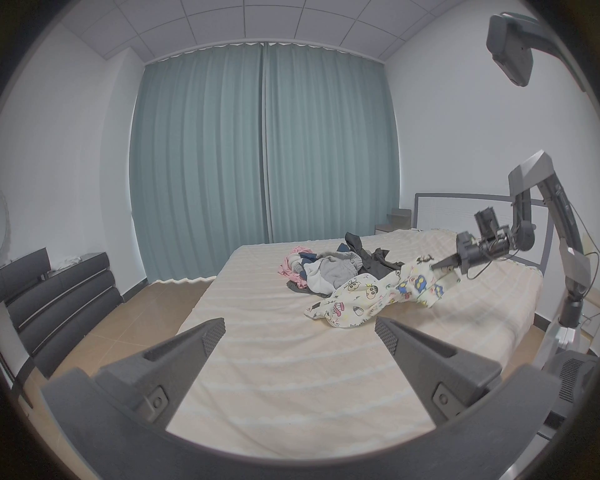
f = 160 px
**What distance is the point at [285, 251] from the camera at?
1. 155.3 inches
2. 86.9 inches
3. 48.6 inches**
3

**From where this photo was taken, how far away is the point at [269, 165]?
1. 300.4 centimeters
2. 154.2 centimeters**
2

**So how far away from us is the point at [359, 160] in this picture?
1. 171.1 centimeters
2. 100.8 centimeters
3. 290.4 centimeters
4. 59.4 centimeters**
1

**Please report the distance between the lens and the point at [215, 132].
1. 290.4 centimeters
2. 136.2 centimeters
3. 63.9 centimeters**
2

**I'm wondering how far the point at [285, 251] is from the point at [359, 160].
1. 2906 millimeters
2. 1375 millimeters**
2

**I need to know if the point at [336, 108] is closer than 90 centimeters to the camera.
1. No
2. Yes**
1

